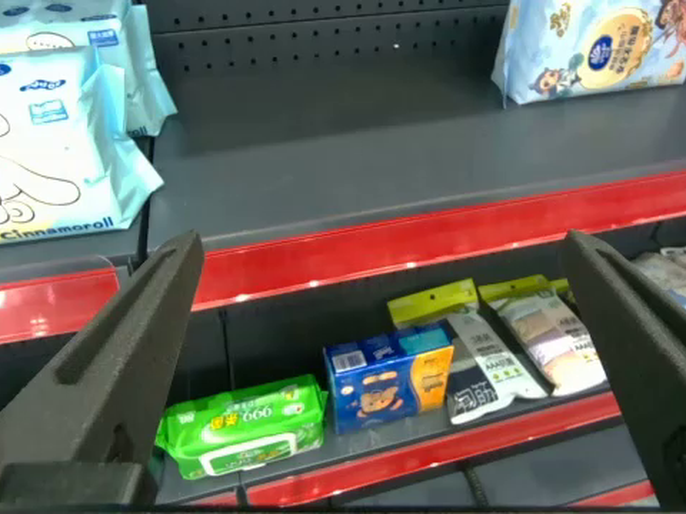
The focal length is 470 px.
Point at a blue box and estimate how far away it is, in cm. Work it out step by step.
Location: (389, 369)
Edges: (332, 391), (450, 363)
Apparent size = sqrt((450 - 332)**2 + (391 - 363)**2) = 121 px
Actual size ~ 15.7 cm
Depth = focal length * actual size / apparent size = 470 * 15.7 / 121 = 61.0 cm
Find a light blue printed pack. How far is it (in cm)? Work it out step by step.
Location: (22, 166)
Edges: (7, 55), (29, 239)
Apparent size = sqrt((29 - 7)**2 + (239 - 55)**2) = 185 px
Actual size ~ 12.2 cm
Depth = focal length * actual size / apparent size = 470 * 12.2 / 185 = 31.0 cm
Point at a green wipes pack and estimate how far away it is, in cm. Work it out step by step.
Location: (240, 429)
Edges: (162, 446), (321, 412)
Apparent size = sqrt((321 - 162)**2 + (446 - 412)**2) = 163 px
Actual size ~ 19.1 cm
Depth = focal length * actual size / apparent size = 470 * 19.1 / 163 = 55.1 cm
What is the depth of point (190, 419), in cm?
57.4
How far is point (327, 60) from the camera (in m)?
0.564
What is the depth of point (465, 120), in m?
0.461
